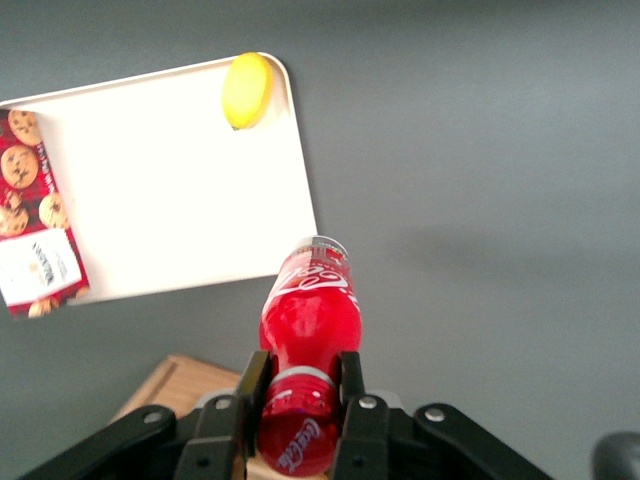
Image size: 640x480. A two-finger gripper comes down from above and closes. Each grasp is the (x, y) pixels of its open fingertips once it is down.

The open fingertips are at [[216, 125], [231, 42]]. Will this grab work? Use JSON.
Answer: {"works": false, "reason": "slips"}

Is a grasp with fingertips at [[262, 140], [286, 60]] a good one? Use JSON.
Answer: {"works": false, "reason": "slips"}

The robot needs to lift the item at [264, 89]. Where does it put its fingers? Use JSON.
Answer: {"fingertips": [[218, 85], [279, 103]]}

